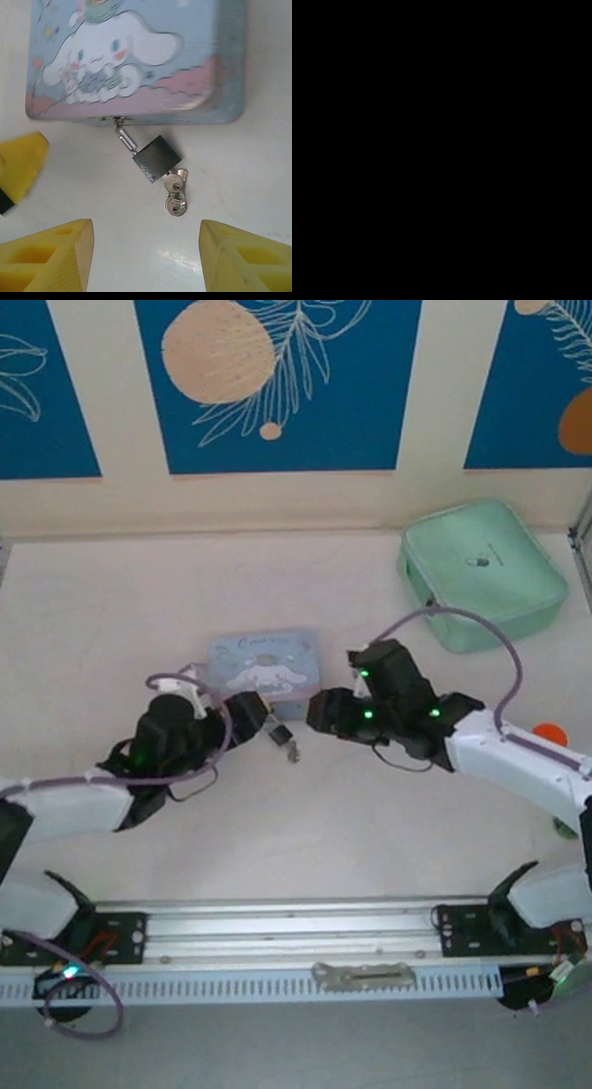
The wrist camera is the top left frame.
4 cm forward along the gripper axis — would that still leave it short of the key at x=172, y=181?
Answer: yep
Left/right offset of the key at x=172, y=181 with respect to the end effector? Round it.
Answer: right: 2 cm
